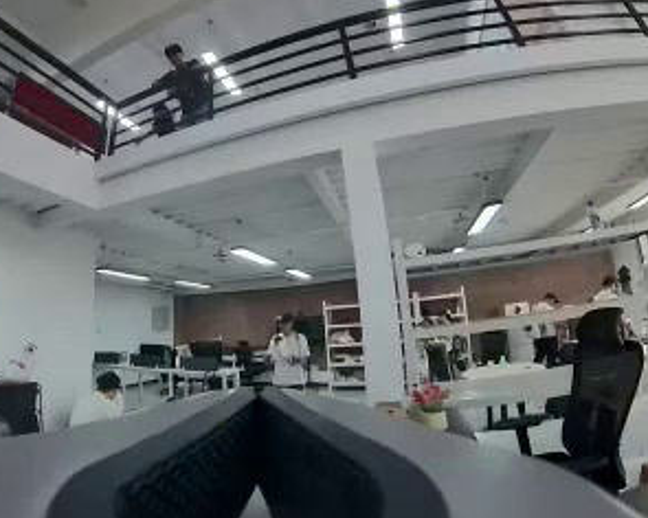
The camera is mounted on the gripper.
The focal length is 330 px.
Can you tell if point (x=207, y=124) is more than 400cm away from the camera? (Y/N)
N.

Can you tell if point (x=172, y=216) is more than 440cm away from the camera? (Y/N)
N.

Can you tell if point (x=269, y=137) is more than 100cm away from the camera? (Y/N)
Y.

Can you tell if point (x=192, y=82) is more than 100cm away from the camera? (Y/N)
Y.

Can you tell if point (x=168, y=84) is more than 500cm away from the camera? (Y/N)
N.

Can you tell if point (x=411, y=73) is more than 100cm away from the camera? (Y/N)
Y.

